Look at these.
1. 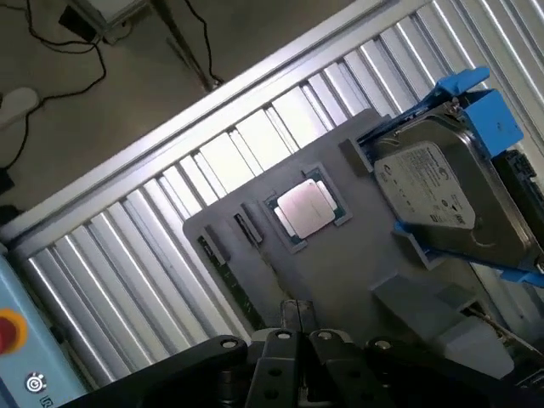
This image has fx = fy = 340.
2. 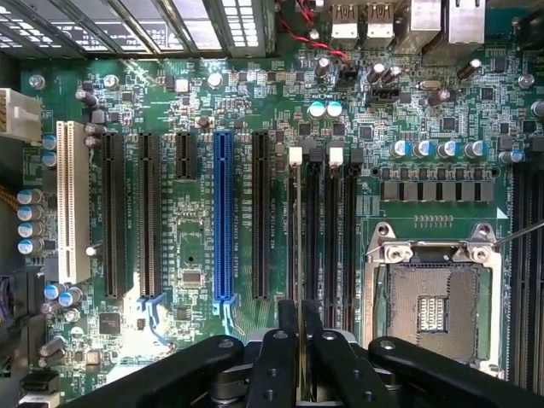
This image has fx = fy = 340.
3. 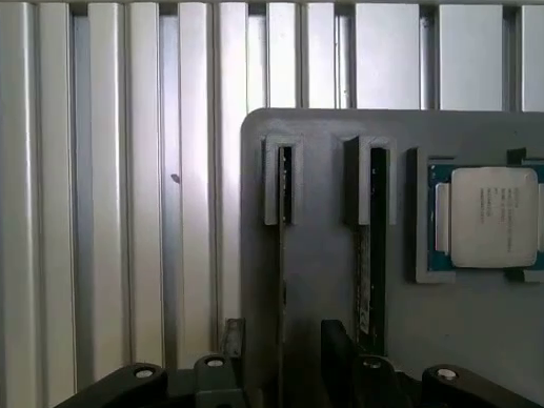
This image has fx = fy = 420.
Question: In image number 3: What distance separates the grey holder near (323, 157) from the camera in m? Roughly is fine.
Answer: 0.18m.

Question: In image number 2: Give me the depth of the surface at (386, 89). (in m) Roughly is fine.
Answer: 0.18m.

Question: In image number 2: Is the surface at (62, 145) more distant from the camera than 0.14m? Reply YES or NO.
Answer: YES.

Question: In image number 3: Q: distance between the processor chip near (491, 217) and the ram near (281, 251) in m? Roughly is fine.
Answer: 0.09m.

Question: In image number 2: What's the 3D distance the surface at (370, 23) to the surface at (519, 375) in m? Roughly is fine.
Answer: 0.21m.

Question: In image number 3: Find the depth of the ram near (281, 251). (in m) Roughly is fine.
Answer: 0.16m.

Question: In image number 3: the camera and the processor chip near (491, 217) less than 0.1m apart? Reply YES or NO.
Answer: NO.

